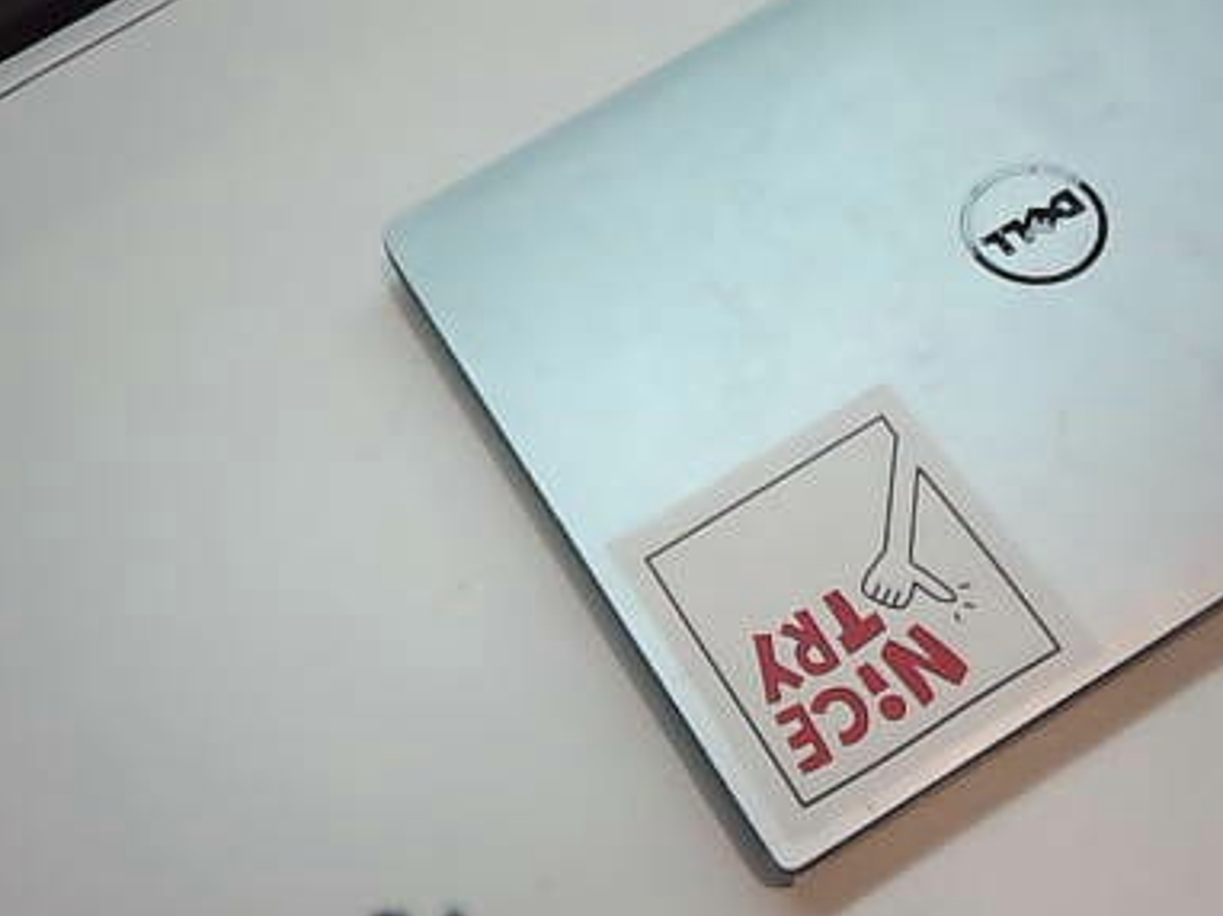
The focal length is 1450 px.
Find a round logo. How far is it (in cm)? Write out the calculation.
Pixel: (1026, 222)
Opposite edges: (962, 224), (1106, 224)
Apparent size = 1106 - 962 = 144 px
Real size ≈ 4.0 cm
Distance from the camera = focal length × real size / apparent size = 1450 × 4.0 / 144 = 40.3 cm
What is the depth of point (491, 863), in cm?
38.1
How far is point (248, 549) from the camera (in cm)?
43.2
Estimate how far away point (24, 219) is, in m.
0.501
